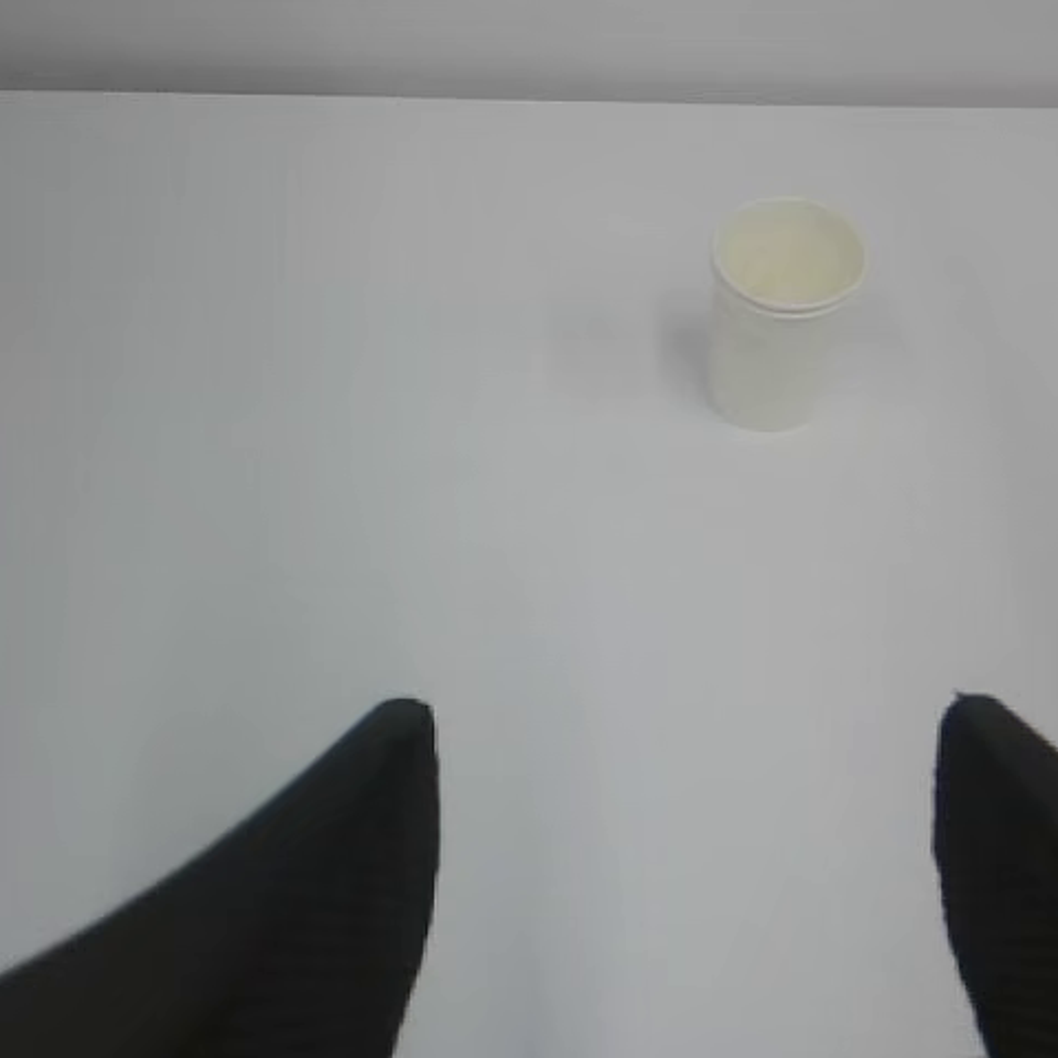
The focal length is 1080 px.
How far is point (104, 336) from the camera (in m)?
0.515
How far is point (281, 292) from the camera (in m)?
0.545
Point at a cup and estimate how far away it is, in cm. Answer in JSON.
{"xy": [787, 258], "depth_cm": 50.9}
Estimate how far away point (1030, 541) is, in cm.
48.4
